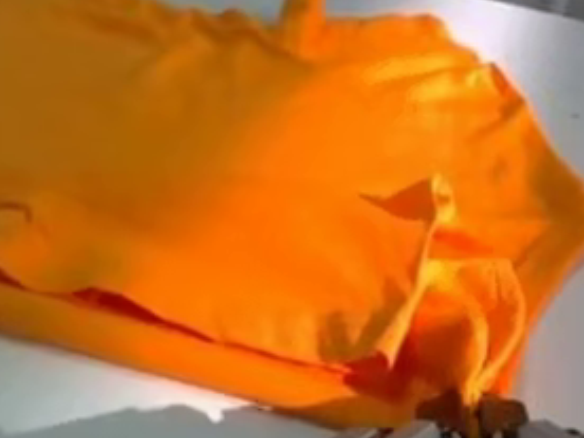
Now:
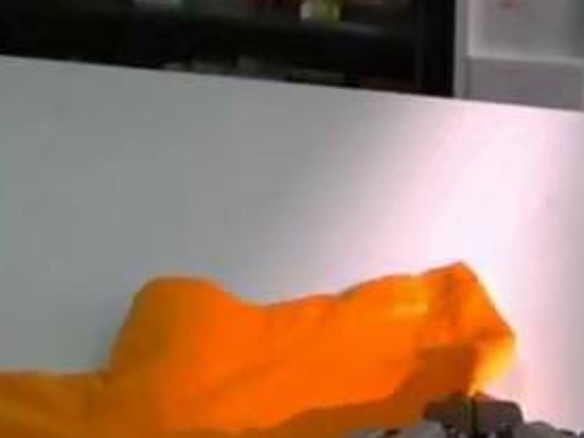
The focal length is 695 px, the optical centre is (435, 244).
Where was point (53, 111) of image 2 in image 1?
out of view
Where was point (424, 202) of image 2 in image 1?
hidden
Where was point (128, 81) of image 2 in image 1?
out of view
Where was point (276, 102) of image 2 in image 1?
out of view
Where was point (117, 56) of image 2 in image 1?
out of view
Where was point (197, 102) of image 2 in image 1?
out of view
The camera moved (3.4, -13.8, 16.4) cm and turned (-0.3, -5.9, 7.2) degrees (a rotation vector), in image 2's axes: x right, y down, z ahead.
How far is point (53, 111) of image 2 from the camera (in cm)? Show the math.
In image 1: out of view, so can't triangulate
Estimated depth ~ 42.3 cm
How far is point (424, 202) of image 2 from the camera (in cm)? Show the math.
In image 1: hidden, so can't triangulate
Estimated depth ~ 34.4 cm
